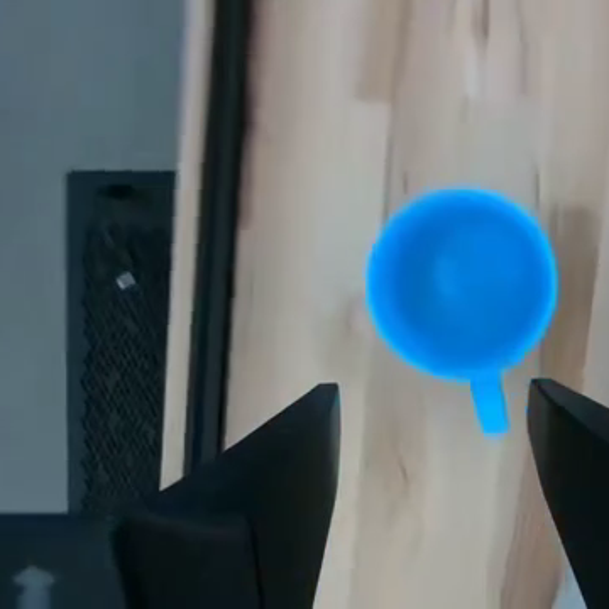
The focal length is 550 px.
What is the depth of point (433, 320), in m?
0.34
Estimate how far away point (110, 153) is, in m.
1.30
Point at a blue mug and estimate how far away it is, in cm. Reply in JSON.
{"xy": [462, 283], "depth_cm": 33.7}
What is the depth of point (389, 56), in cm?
34.1
